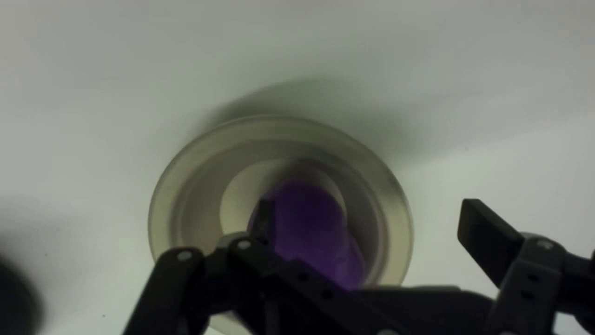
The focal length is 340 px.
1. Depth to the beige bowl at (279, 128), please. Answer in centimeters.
It's about 19.0 centimetres away.
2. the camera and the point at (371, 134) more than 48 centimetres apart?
no
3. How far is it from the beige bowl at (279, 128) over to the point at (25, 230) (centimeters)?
Looks like 21.2 centimetres.
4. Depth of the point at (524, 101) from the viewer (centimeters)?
Roughly 20.7 centimetres.
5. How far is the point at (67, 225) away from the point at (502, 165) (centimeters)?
30.5 centimetres or so.
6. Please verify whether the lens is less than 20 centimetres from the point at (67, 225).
no
